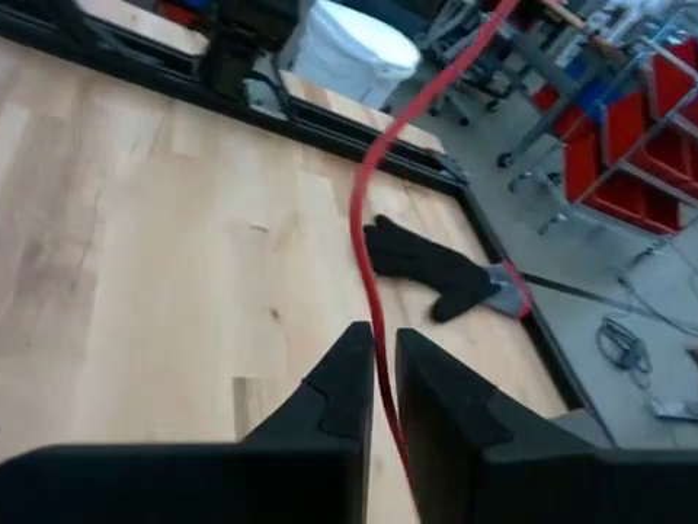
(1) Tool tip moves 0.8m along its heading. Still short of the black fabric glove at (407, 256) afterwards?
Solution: nope
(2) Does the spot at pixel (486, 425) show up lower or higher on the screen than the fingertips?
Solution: lower
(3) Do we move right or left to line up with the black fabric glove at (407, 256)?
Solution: right
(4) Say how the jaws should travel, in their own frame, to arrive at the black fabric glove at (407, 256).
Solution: right by 0.058m / down by 0.111m / forward by 0.369m
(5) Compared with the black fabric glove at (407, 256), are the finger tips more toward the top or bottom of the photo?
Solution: bottom
